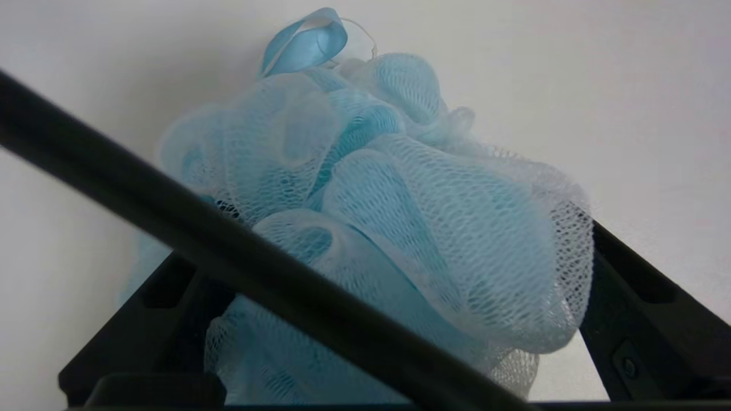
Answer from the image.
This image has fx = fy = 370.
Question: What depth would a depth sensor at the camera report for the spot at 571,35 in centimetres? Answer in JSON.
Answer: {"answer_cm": 16.4}

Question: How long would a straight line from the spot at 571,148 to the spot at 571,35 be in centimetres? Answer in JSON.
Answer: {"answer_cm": 5.1}

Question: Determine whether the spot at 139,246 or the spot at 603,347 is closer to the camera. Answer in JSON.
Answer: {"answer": "spot at 603,347"}

